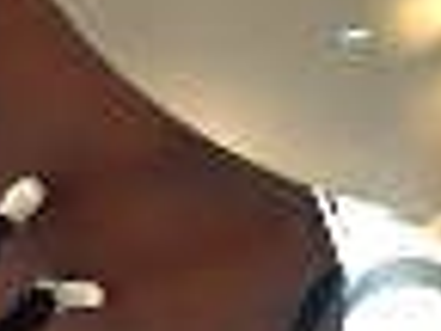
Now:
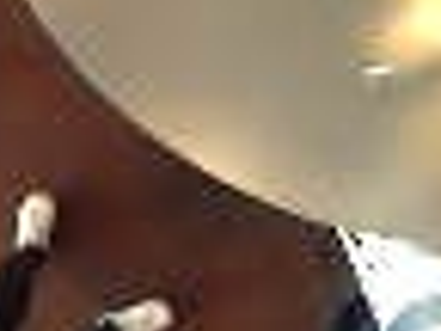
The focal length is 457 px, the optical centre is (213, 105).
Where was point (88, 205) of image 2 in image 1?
[82, 170]
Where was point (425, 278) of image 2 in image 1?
[395, 243]
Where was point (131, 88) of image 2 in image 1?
[128, 48]
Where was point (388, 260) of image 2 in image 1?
[362, 224]
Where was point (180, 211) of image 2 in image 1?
[177, 178]
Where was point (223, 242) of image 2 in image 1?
[218, 211]
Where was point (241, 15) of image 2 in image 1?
out of view
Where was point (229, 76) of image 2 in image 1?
[219, 36]
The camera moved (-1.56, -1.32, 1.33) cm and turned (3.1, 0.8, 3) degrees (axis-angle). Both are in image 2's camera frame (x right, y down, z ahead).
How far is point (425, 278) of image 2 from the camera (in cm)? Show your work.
In image 1: (395, 243)
Lens distortion: too large to triangulate
Depth ~ 31.7 cm
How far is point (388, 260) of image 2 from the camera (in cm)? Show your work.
In image 1: (362, 224)
Lens distortion: too large to triangulate
Depth ~ 36.3 cm
